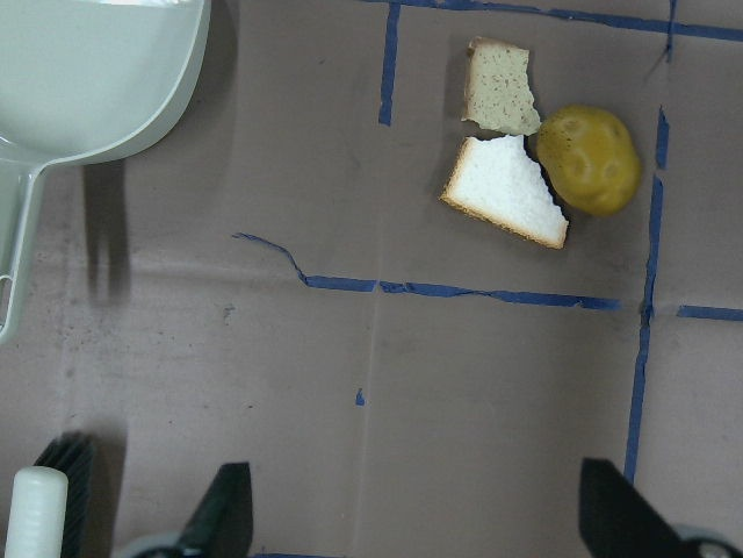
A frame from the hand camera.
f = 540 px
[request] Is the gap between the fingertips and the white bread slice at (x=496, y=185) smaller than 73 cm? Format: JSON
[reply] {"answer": true}
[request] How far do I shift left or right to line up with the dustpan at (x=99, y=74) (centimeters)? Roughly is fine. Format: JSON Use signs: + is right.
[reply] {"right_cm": -24}
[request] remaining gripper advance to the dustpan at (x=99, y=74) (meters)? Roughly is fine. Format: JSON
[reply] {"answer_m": 0.30}
